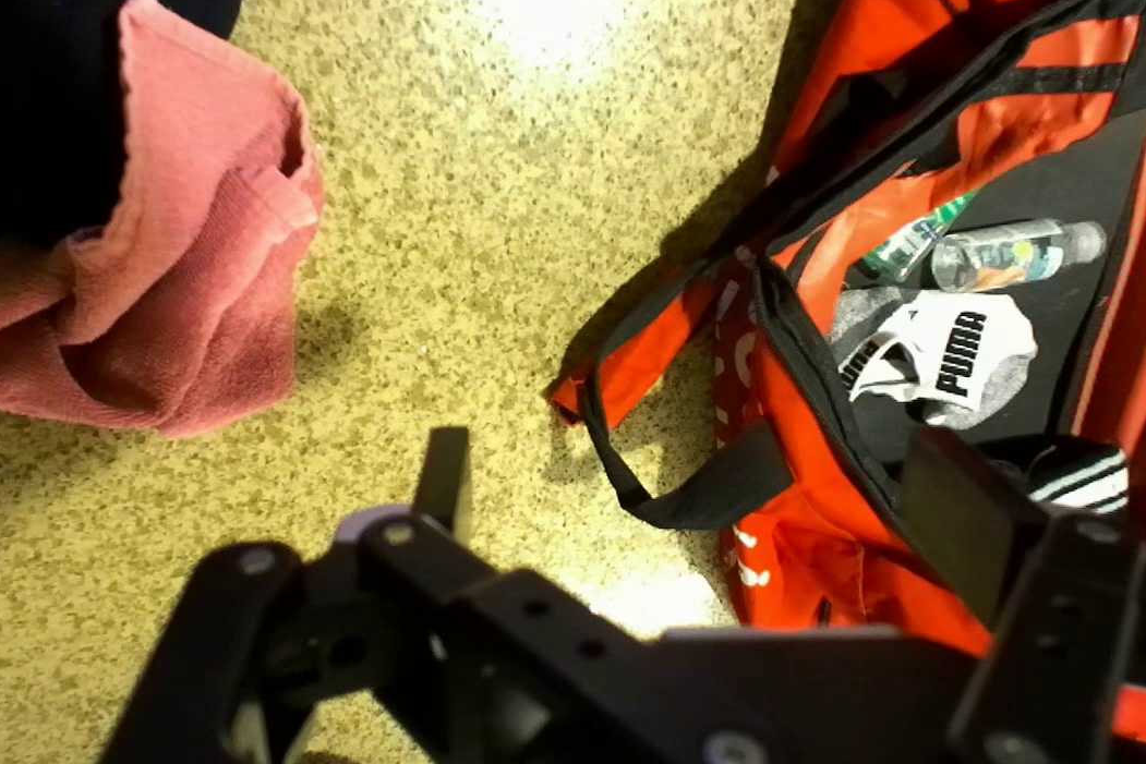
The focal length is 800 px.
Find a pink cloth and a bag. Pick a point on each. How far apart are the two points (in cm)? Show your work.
Pink cloth: pixel (122, 331), depth ~ 33.3 cm
Bag: pixel (1033, 92), depth ~ 37.6 cm
Difference across the image ~ 42.2 cm
Depth difference = 37.6 - 33.3 = 4.3 cm
Total distance = sqrt(difference across the image**2 + depth difference**2) = sqrt(42.2**2 + 4.3**2) = 42.4 cm
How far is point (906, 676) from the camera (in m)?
0.089
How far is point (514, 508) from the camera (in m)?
0.471
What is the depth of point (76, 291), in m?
0.287
